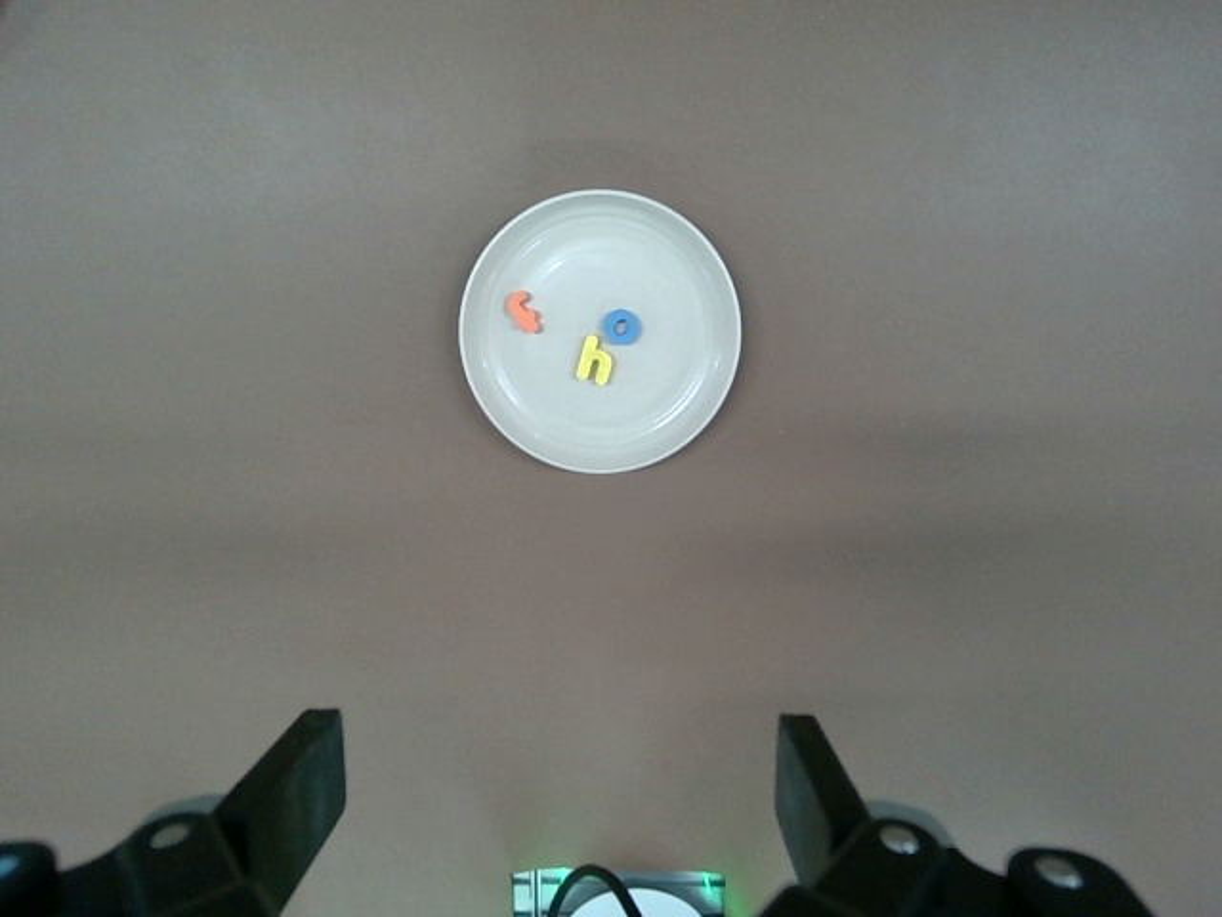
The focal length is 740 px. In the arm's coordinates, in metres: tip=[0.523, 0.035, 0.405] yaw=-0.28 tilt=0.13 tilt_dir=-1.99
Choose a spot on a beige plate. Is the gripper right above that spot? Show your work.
Beige plate: pixel (650, 423)
Going straight down, the gripper lands at: (604, 409)
Offset right in the picture ≈ 0.033 m
Offset up in the picture ≈ -0.011 m
Picture right, in the arm's axes = (cos(yaw), sin(yaw)) = (cos(-0.28), sin(-0.28)) = (0.961, -0.276)
Picture up, in the arm's axes = (-sin(yaw), cos(yaw)) = (0.276, 0.961)
Move = offset right × picture right + offset up × picture up = 0.033 × (0.961, -0.276) + (-0.011) × (0.276, 0.961) = (0.029, -0.020) m
New position = tip + move = (0.523, 0.035) + (0.029, -0.020) = (0.552, 0.015) m
Distance to move = √(0.029² + (-0.020)²) = 0.035 m
Lined up (within 0.02 m)? 0.035 ≥ 0.02, so no
